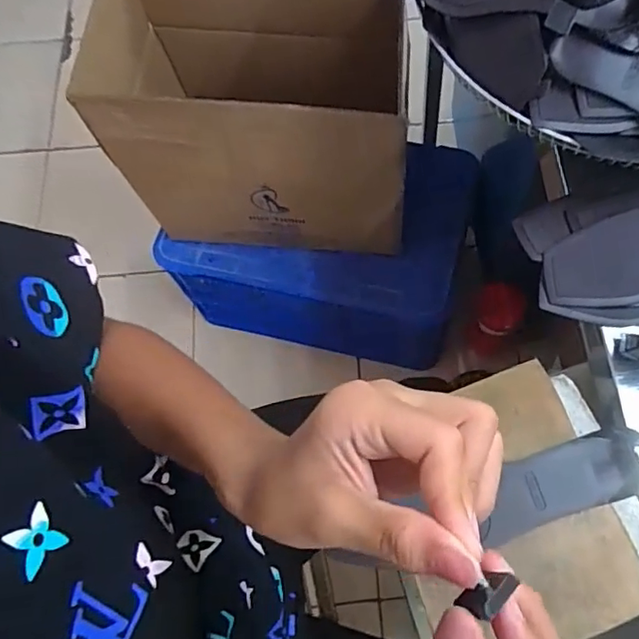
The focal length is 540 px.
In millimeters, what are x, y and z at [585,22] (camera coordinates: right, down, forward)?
(205, -229, 400)

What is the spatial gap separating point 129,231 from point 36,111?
0.41 meters

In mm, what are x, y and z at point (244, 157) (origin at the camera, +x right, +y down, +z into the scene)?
(-104, -239, 837)

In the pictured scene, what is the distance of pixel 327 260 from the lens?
1044 mm

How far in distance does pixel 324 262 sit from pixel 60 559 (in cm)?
81.6

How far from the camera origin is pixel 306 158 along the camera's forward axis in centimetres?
81.2

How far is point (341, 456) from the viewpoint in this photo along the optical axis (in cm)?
21.9

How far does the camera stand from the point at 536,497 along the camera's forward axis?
36.2 centimetres

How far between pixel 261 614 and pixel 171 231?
799 mm

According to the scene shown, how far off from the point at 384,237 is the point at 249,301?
33.1 cm

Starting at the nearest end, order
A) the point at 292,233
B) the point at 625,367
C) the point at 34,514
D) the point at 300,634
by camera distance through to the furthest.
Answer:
1. the point at 34,514
2. the point at 625,367
3. the point at 300,634
4. the point at 292,233

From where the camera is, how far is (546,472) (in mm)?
365

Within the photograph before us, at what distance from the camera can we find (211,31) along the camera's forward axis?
98.3 cm

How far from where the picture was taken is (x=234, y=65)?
1064 mm

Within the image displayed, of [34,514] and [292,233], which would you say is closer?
[34,514]

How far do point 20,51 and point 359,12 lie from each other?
1324mm

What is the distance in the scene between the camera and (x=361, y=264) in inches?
40.19

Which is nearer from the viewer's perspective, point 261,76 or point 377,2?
point 377,2

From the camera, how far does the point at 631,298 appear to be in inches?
17.13

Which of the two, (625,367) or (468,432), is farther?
(625,367)

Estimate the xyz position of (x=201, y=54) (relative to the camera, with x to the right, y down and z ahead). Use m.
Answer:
(-0.206, -0.480, 1.046)

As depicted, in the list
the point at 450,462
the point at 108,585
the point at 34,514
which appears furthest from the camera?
the point at 108,585

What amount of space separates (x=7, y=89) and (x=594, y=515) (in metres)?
1.93
